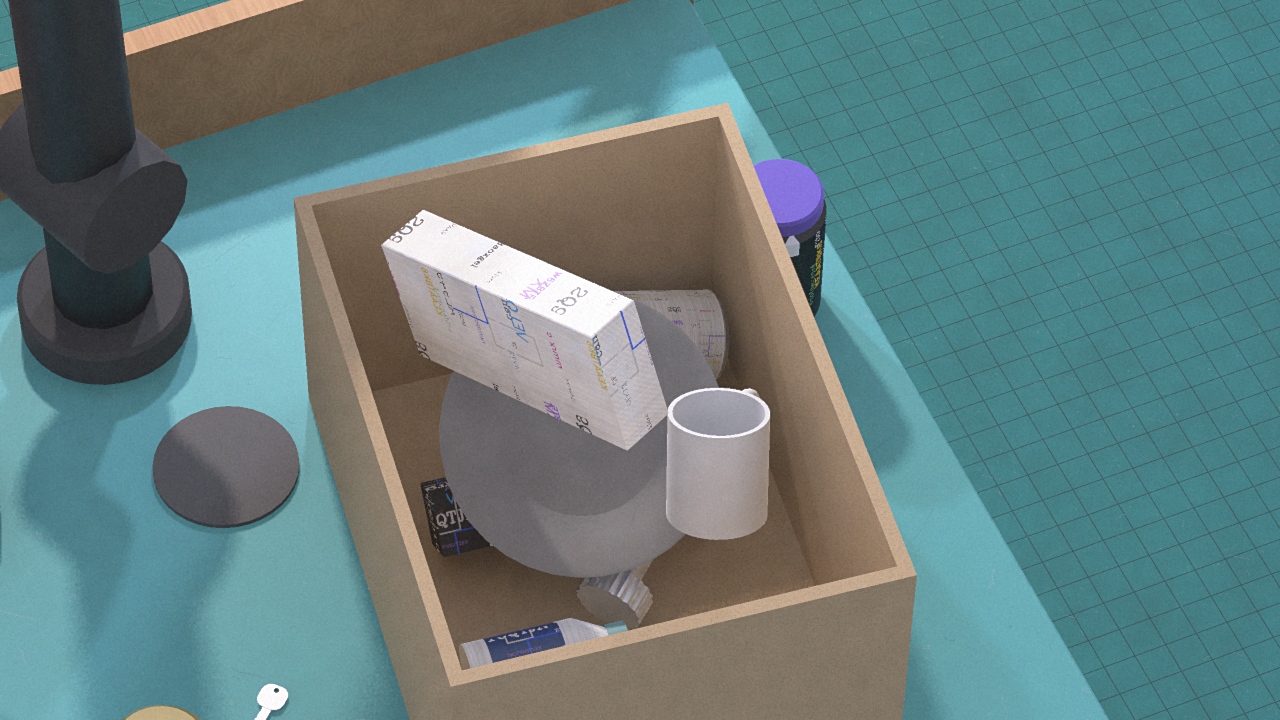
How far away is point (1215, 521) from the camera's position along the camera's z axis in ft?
13.500

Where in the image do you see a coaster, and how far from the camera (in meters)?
[226,467], 3.216 meters

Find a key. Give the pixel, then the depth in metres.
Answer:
[271, 700], 3.103 metres

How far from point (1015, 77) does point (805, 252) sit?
1.238 meters

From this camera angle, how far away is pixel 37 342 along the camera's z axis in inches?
127.90

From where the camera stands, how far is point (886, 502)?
2.940 m

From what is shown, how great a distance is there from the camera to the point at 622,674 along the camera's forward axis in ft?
9.507

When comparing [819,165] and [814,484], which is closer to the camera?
[814,484]

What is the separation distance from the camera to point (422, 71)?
344.0 cm

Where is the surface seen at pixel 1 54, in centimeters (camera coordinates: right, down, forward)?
(-60.5, -28.9, 442.6)

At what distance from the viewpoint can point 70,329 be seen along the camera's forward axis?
324.8 centimetres

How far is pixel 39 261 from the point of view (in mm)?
3284

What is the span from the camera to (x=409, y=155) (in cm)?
339.2

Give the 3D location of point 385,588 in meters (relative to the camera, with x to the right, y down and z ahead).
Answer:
(-0.167, 0.150, 3.068)

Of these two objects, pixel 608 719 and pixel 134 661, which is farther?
pixel 134 661

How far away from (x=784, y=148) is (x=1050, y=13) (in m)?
0.309

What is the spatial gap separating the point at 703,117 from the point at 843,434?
0.274 metres

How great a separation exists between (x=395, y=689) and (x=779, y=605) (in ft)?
1.116

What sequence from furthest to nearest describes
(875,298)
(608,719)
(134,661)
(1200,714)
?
(875,298) > (1200,714) > (134,661) > (608,719)
